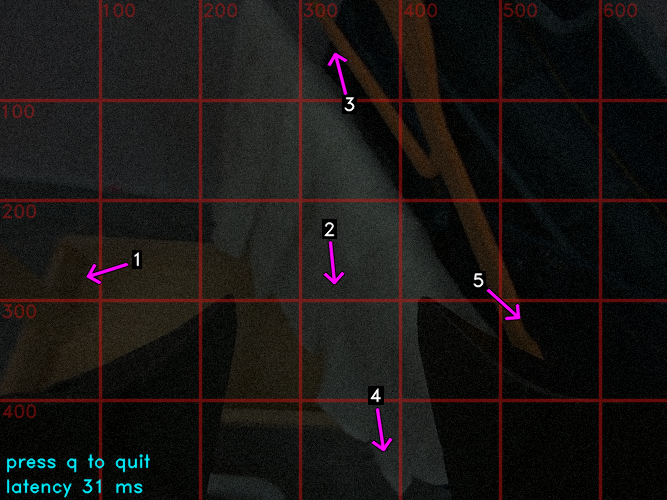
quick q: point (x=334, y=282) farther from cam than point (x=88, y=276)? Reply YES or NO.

NO.

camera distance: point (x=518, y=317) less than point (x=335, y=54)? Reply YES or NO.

YES.

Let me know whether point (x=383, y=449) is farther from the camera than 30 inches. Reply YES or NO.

NO.

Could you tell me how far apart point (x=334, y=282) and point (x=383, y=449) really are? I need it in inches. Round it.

6 inches.

